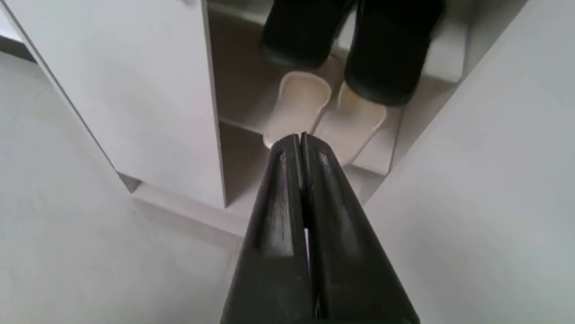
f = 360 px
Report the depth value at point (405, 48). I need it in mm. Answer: 411 mm.
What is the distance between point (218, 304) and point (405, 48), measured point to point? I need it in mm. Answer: 643 mm.
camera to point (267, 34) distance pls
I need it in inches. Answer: 17.2 in.
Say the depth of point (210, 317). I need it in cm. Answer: 76.0 cm.
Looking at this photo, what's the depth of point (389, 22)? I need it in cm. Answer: 41.8 cm.
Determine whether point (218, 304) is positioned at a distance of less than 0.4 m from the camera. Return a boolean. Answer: False
